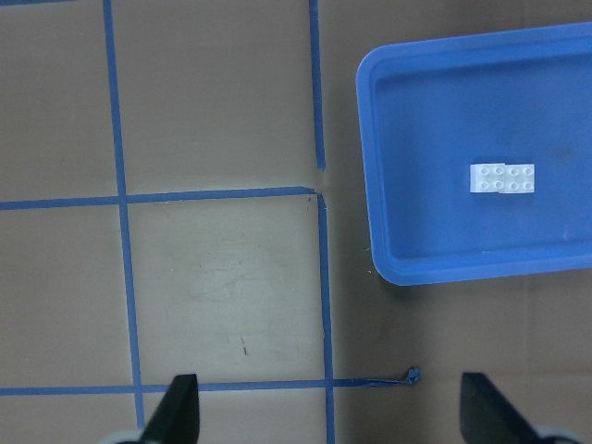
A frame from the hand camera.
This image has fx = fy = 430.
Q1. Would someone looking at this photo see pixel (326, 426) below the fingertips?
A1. yes

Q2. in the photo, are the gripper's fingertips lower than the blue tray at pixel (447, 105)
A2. yes

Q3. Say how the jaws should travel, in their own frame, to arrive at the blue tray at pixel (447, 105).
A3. right: 16.1 centimetres, up: 15.8 centimetres and forward: 35.6 centimetres

